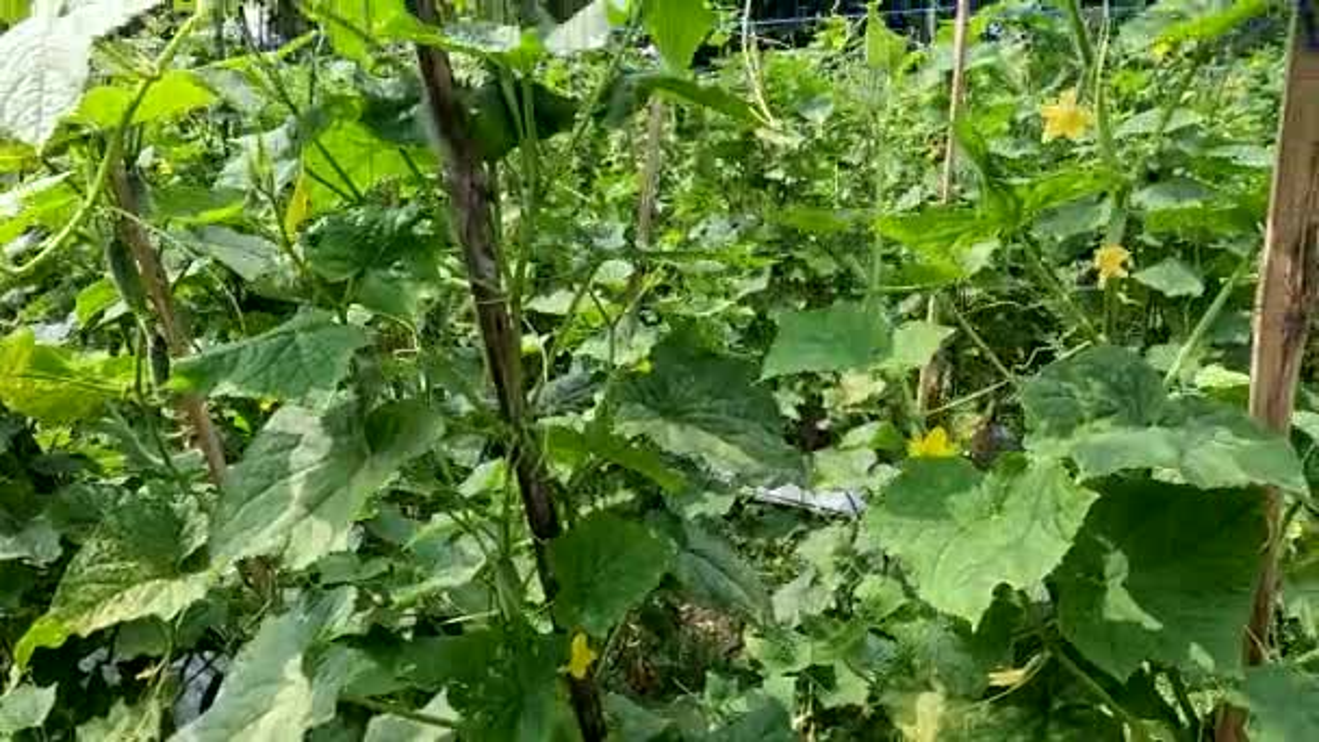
Along the optical axis, what's the offset from the sunlit leaf at <313, 480> to the wooden stake at <165, 317>? Use a full sentence.
Compared with the sunlit leaf at <313, 480>, the wooden stake at <165, 317> is farther from the lens by 0.31 m.
Quick sanity check: the large green leaf at <1148, 426> more than 0.6 m out from the camera?
Yes.
Depth of the green stem at <1205, 322> from the viewer? Use a full sentence.
In this image, the depth of the green stem at <1205, 322> is roughly 1.29 m.
How far away from the viewer does the spot at <983, 534> sit? Use a full sentence.
Relative to the camera, the spot at <983, 534> sits at a depth of 1.24 m.
Distance of the spot at <1287, 185> from the lens? Use a full sentence.
In this image, the depth of the spot at <1287, 185> is roughly 1.21 m.
From the green stem at <1205, 322>, how far is the sunlit leaf at <313, 480>? Use a full sentence.
As the crow flies, the green stem at <1205, 322> to the sunlit leaf at <313, 480> is 0.57 m.
Along the viewing direction, how far away is the spot at <421, 426>? Use a full sentence.
Measured from the camera, the spot at <421, 426> is 1.28 m away.
I'd like the distance from the camera to the spot at <1283, 369>. Use a full sentence.
The spot at <1283, 369> is at a depth of 1.24 m.
